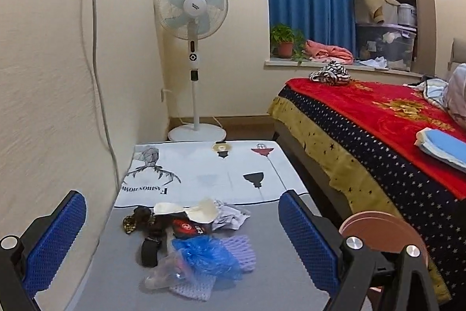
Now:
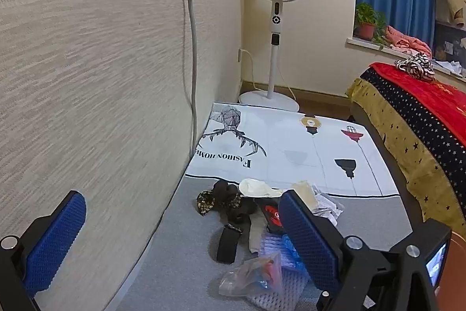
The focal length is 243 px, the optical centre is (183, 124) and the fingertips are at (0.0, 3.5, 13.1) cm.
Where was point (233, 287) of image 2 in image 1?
[155, 281]
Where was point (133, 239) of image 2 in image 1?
[78, 257]
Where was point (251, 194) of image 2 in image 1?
[162, 212]
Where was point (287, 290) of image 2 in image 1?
[200, 279]
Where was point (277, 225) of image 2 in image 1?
[185, 233]
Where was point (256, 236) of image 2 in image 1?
[171, 243]
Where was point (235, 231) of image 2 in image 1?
[153, 241]
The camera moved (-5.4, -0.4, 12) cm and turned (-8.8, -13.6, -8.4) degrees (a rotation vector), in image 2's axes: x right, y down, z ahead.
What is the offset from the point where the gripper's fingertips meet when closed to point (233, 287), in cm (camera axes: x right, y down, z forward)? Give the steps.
Match in image 1: (155, 281)
Lens distortion: large, but it has little effect on this depth
Without the rotation = (155, 281) rotated by (8.8, 13.6, 8.4) degrees = (195, 230)
Disparity in y = 230 - 287 = -57 px
Pixels from centre = 230 - 124 = 106 px
Depth = (focal length × move down - pixels from centre × move ahead) / disparity = (243 × (-0.4) - 106 × 12) / (-57) = (-97.2 - 1272) / (-57) = -1369.2 / (-57) = 24.0 cm
Right of the camera ≈ 6.0 cm
Down from the camera ≈ 19.8 cm
Offset = (right, down, depth) - fingertips = (6.0, 19.8, 24.0) - (0.0, 3.5, 13.1) = (6.0, 16.3, 10.9) cm
Between the fingers? no
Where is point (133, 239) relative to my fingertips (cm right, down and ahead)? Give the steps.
Match in image 1: (78, 257)
Lens distortion: too large to triangulate
Estimated depth ≈ 28.0 cm
Right of the camera ≈ -6.3 cm
Down from the camera ≈ 14.6 cm
Offset = (right, down, depth) - fingertips = (-6.3, 14.6, 28.0) - (0.0, 3.5, 13.1) = (-6.3, 11.1, 14.9) cm
Between the fingers? no
